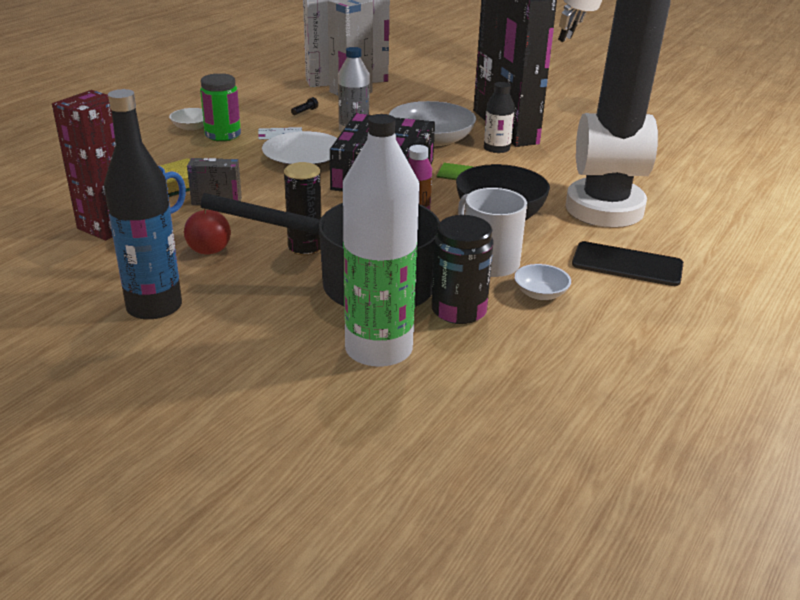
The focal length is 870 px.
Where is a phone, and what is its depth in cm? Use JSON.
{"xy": [628, 263], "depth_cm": 130.9}
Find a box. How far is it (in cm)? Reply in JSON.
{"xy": [349, 32], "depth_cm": 181.3}
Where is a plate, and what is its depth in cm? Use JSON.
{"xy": [299, 147], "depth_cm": 165.5}
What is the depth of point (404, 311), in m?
1.065
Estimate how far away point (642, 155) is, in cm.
136.4
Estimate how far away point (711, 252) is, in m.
1.360
